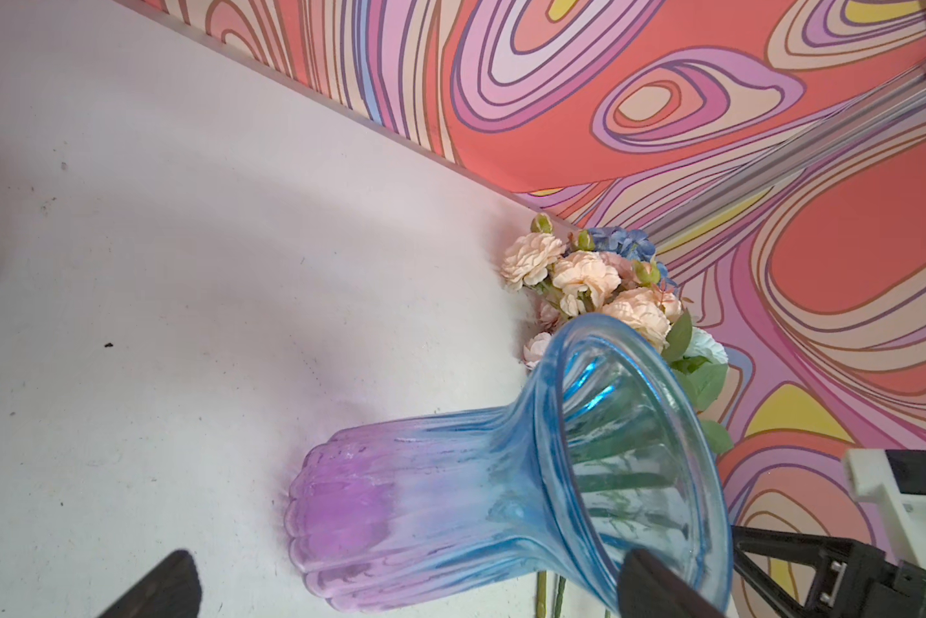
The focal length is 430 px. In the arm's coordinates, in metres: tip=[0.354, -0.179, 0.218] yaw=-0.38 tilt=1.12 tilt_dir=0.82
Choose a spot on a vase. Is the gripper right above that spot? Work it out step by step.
Vase: at (431, 507)
Going straight down, the gripper lands at: (177, 594)
Offset right in the picture ≈ 0.063 m
Offset up in the picture ≈ 0.028 m
Picture right, in the arm's axes = (cos(yaw), sin(yaw)) = (cos(-0.38), sin(-0.38)) = (0.929, -0.371)
Picture up, in the arm's axes = (-sin(yaw), cos(yaw)) = (0.371, 0.929)
Move = offset right * picture right + offset up * picture up = 0.063 * (0.929, -0.371) + 0.028 * (0.371, 0.929) = (0.069, 0.003) m
Target = tip + move = (0.354, -0.179) + (0.069, 0.003) = (0.423, -0.176) m
Distance to move = sqrt(0.069^2 + 0.003^2) = 0.069 m
Lined up (within 0.02 m)? 0.069 >= 0.02, so no
